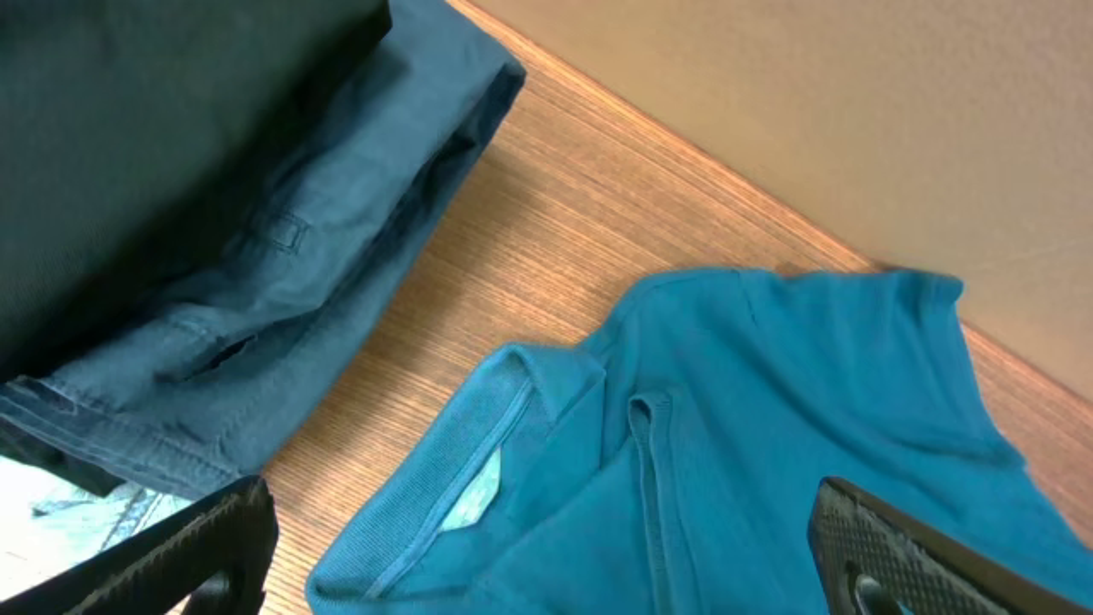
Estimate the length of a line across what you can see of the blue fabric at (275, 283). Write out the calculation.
Physical size ~ 22.8 cm
Endpoints: (95, 463), (508, 54)
Apparent size = sqrt((508 - 95)**2 + (463 - 54)**2) = 581 px
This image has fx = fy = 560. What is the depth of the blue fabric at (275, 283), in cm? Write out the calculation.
Depth = focal length * physical size / apparent size = 560 * 22.8 / 581 = 22.0 cm
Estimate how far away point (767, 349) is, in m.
0.364
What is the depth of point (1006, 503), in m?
0.370
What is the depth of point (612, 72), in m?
0.385
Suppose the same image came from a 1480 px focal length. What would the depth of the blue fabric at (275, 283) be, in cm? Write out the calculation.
Depth = focal length * physical size / apparent size = 1480 * 22.8 / 581 = 58.1 cm
